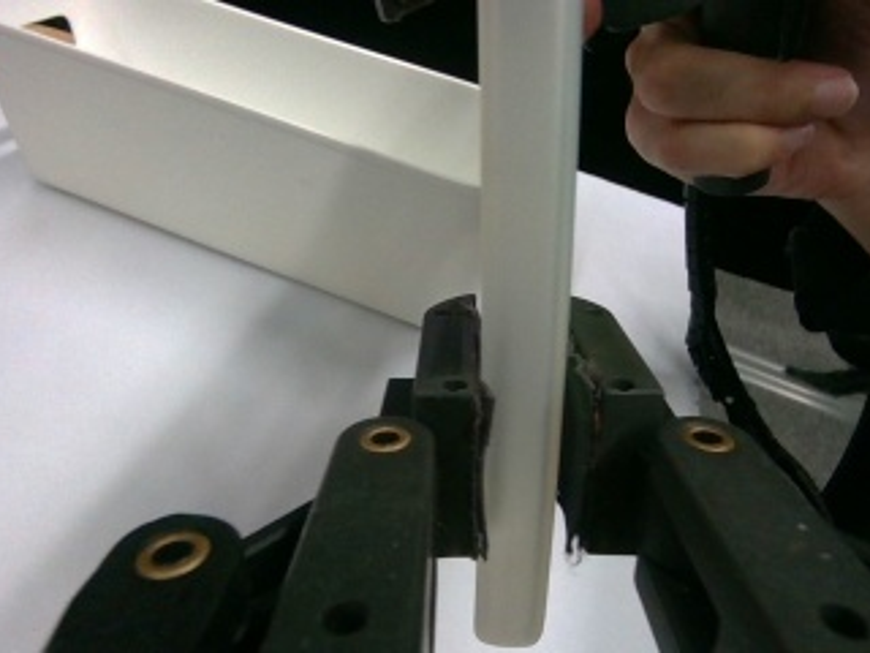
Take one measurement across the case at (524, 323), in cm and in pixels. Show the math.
Actual span ≈ 1.1 cm
Opposite edges: (483, 323), (568, 323)
Span in pixels = 568 - 483 = 85 px
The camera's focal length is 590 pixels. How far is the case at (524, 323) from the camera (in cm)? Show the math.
Depth = focal length × actual span / span in pixels = 590 × 1.1 / 85 = 7.6 cm
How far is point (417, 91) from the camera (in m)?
0.318
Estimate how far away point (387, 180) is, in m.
0.248
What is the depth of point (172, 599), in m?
0.050
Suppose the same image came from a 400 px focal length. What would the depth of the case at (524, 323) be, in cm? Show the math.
Depth = focal length × actual span / span in pixels = 400 × 1.1 / 85 = 5.2 cm
